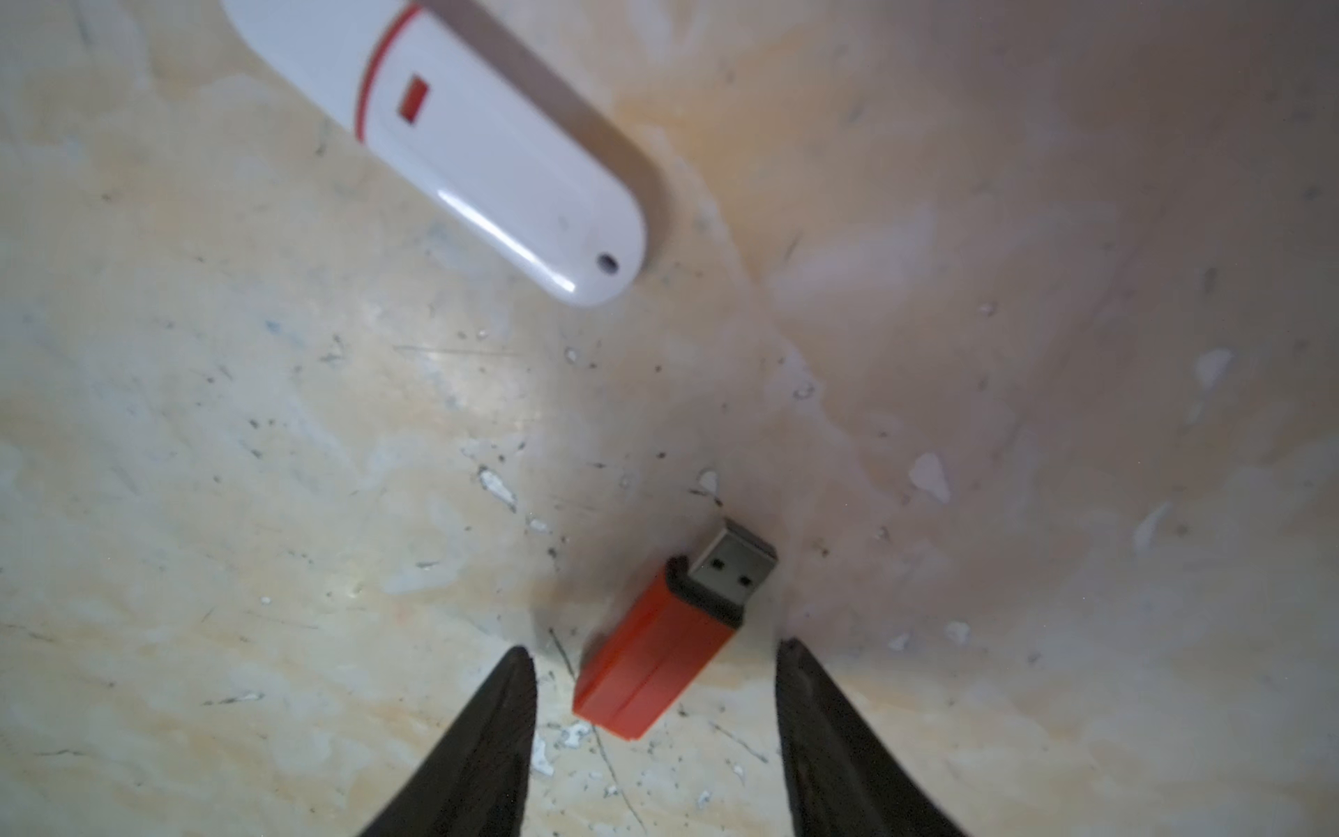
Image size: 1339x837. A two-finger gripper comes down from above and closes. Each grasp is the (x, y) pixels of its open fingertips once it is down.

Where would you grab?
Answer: [[549, 603], [758, 675]]

